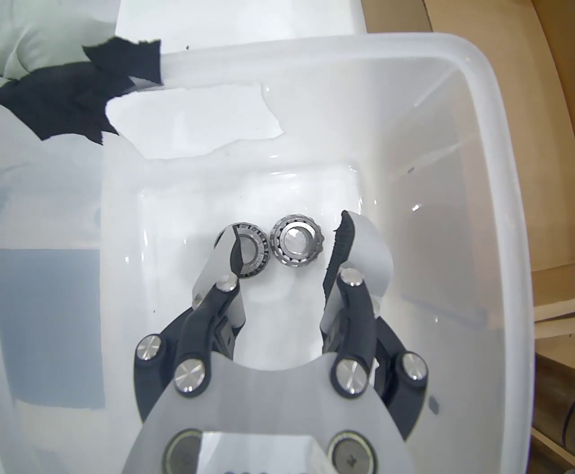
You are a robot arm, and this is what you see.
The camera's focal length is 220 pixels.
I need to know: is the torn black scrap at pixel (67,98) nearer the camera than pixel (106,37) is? Yes.
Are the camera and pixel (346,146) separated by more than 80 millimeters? Yes.
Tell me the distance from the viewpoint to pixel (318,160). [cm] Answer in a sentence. Pixel (318,160) has a depth from the camera of 15.7 centimeters.
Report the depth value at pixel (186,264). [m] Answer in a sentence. The estimated depth of pixel (186,264) from the camera is 0.160 meters.
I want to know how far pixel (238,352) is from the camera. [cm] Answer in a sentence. Pixel (238,352) is at a depth of 15.8 centimeters.
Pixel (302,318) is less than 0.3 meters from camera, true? Yes.
